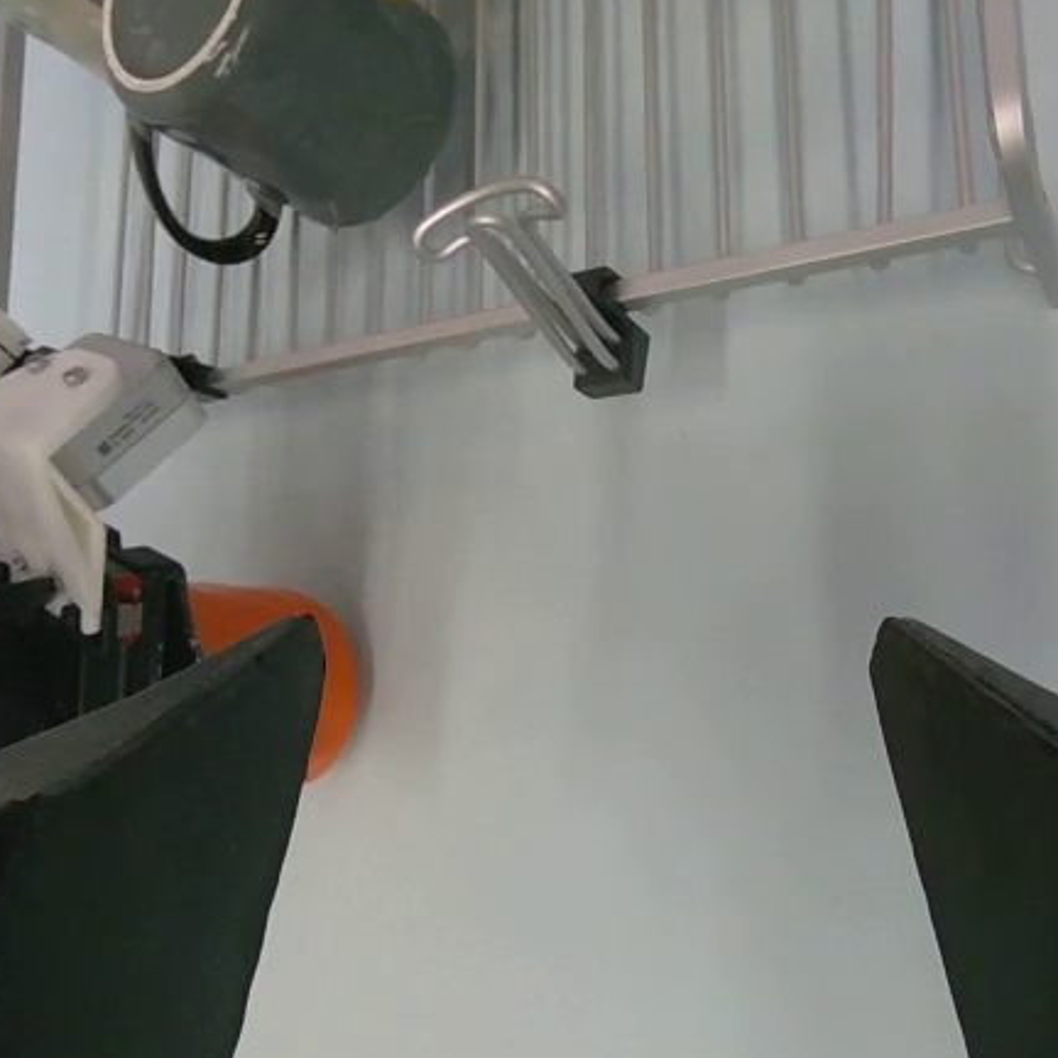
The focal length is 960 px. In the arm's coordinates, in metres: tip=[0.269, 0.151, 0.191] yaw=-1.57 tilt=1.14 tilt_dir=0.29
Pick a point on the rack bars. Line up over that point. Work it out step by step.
Rack bars: at (789, 84)
Going straight down, the gripper lands at: (899, 662)
Error right in the image: about -0.024 m
Error up in the image: about 0.198 m
Image right, in the arm's axes = (cos(yaw), sin(yaw)) = (cos(-1.57), sin(-1.57)) = (0.001, -1.000)
Image up, in the arm's axes = (-sin(yaw), cos(yaw)) = (1.000, 0.001)
Move = error right * image right + error up * image up = -0.024 * (0.001, -1.000) + 0.198 * (1.000, 0.001) = (0.198, 0.024) m
Target = tip + move = (0.269, 0.151) + (0.198, 0.024) = (0.467, 0.175) m
Distance to move = sqrt(0.198^2 + 0.024^2) = 0.199 m
Lined up to begin with (within 0.02 m)? 0.199 >= 0.02, so no
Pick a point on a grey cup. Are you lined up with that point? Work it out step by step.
Grey cup: at (287, 60)
Going straight down, the gripper lands at: (899, 662)
Error right in the image: about -0.143 m
Error up in the image: about 0.184 m
Image right, in the arm's axes = (cos(yaw), sin(yaw)) = (cos(-1.57), sin(-1.57)) = (0.001, -1.000)
Image up, in the arm's axes = (-sin(yaw), cos(yaw)) = (1.000, 0.001)
Move = error right * image right + error up * image up = -0.143 * (0.001, -1.000) + 0.184 * (1.000, 0.001) = (0.184, 0.143) m
Target = tip + move = (0.269, 0.151) + (0.184, 0.143) = (0.453, 0.294) m
Distance to move = sqrt(0.184^2 + 0.143^2) = 0.233 m
Lined up (within 0.02 m)? 0.233 >= 0.02, so no
